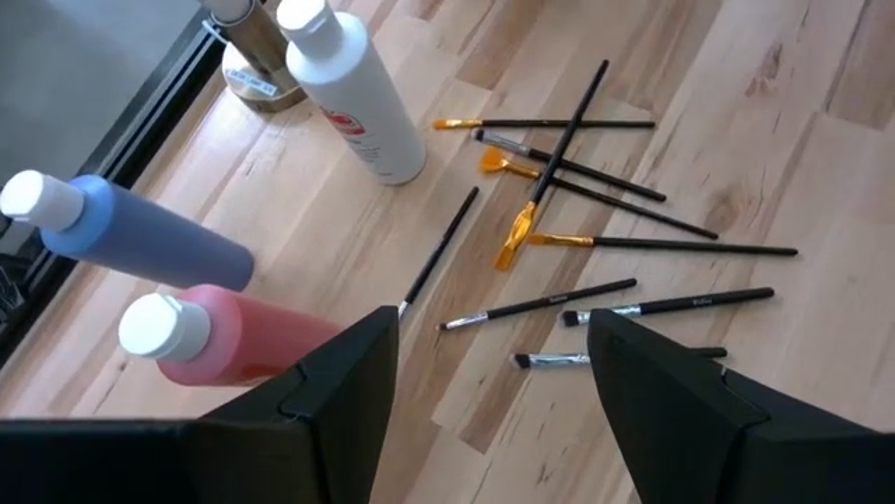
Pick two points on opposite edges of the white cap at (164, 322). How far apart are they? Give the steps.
Real size ≈ 2.6 cm
Opposite edges: (158, 358), (170, 297)
Size in the image = √((170 − 158)² + (358 − 297)²) = 62 px
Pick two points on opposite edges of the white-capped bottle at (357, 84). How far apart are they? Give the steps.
Real size ≈ 4.5 cm
Opposite edges: (317, 105), (385, 71)
Size in the image = √((385 − 317)² + (105 − 71)²) = 76 px
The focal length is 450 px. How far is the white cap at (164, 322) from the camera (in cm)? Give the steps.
Depth = focal length × real size ÷ size in the image = 450 × 2.6 ÷ 62 = 18.9 cm
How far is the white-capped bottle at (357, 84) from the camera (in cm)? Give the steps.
Depth = focal length × real size ÷ size in the image = 450 × 4.5 ÷ 76 = 26.6 cm
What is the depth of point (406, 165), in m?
0.348
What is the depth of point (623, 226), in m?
0.324
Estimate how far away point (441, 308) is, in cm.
33.5
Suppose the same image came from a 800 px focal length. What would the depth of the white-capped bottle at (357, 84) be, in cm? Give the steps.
Depth = focal length × real size ÷ size in the image = 800 × 4.5 ÷ 76 = 47.4 cm
